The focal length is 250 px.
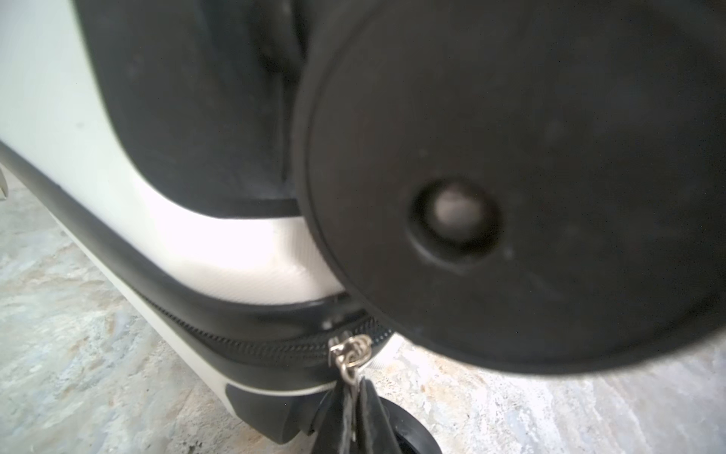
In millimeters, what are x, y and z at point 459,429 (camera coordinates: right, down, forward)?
(78, 128, 183)

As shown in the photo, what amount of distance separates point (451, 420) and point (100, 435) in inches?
9.00

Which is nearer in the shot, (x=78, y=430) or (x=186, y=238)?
(x=186, y=238)

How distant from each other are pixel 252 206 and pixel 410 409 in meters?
0.189

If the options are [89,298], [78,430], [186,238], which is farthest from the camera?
[89,298]

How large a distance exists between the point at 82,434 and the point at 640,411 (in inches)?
16.36

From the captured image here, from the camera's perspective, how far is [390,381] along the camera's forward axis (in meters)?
0.201

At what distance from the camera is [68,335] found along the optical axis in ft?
0.640

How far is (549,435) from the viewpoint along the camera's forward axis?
0.190m

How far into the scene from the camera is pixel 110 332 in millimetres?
202

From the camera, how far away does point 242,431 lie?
0.164m

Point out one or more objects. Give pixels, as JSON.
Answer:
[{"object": "black zipper band", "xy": [255, 350]}, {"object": "large black wheel", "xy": [511, 197]}]

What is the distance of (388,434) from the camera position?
0.064 m

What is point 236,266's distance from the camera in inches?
2.88

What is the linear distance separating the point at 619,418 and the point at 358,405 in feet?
0.890

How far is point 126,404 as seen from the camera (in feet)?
0.546

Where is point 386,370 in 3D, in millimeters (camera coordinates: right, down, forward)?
(29, 99, 208)

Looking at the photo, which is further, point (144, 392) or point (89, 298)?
point (89, 298)
